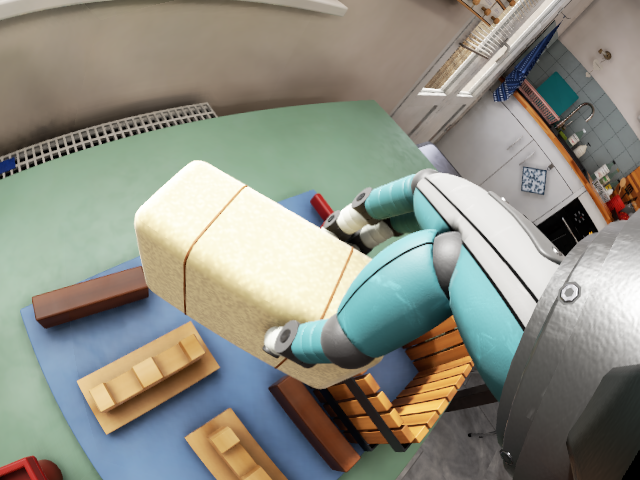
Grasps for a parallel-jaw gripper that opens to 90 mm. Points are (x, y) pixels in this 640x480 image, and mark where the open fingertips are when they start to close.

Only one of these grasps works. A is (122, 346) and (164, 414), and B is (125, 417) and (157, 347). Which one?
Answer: A

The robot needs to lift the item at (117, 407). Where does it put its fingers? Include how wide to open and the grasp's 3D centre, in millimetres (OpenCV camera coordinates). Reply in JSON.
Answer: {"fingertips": [[129, 342], [170, 412]], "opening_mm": 77, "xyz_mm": [-159, 128, 254]}

